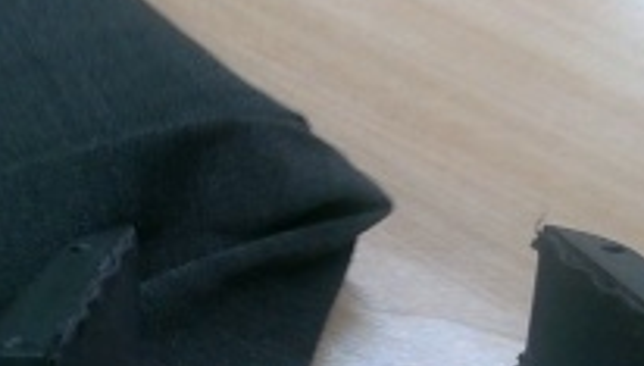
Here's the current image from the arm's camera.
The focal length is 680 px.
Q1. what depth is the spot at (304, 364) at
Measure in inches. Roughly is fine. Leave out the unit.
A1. 5

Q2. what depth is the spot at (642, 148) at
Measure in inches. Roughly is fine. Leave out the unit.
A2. 7

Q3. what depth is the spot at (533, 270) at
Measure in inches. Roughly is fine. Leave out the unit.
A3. 6

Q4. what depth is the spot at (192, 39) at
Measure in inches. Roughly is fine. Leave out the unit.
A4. 7

